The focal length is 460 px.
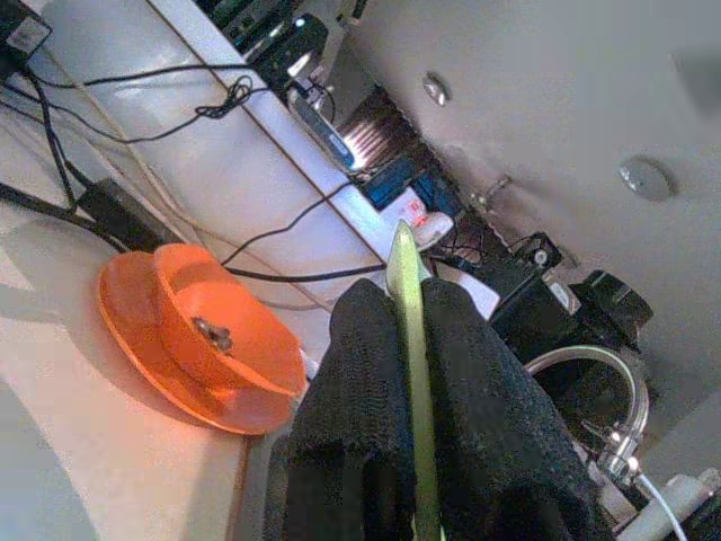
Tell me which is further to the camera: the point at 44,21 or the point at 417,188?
the point at 417,188

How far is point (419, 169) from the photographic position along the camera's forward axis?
0.643 metres

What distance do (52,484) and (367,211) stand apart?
0.421 meters

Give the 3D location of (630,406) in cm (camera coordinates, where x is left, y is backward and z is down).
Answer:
(-27.0, -46.6, 13.8)

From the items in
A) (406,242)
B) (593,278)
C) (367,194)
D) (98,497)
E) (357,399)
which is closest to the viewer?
(357,399)

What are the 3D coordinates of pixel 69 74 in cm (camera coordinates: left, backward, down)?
(31.4, -47.9, -20.8)

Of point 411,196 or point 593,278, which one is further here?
point 593,278

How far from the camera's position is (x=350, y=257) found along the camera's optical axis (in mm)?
587

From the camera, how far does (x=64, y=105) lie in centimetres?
48.6

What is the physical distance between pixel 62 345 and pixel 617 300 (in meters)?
0.874

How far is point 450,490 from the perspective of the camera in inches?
2.47

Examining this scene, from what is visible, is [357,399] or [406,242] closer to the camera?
[357,399]

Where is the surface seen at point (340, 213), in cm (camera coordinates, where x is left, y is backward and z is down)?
(3.1, -57.1, -7.2)

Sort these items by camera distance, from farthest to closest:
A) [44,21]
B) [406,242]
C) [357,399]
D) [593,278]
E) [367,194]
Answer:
[593,278], [367,194], [44,21], [406,242], [357,399]

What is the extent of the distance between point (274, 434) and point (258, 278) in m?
0.170

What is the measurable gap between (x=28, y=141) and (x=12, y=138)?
0.020 m

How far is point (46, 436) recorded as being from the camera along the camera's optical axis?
0.237m

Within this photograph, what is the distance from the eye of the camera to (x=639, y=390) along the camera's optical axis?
0.473m

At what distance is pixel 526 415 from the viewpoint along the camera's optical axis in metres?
0.061

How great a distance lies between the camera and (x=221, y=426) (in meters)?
0.360

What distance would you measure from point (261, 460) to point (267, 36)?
46.0cm

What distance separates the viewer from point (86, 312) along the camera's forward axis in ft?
1.100

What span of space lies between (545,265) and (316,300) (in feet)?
1.599
